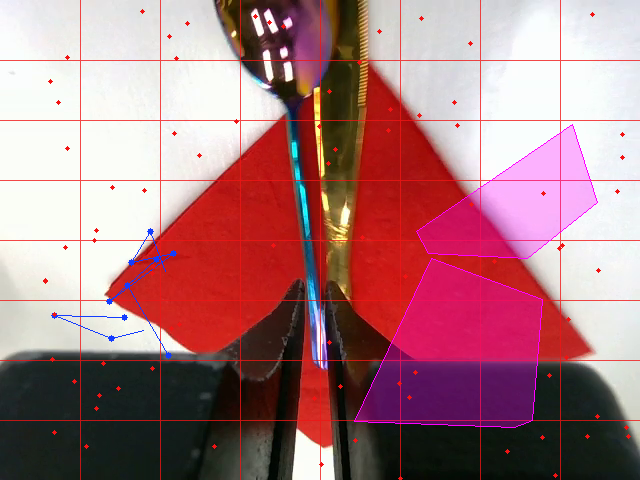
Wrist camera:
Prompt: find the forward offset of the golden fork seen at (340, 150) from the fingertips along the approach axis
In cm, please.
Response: ~5.4 cm.

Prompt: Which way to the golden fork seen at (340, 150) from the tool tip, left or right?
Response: Right.

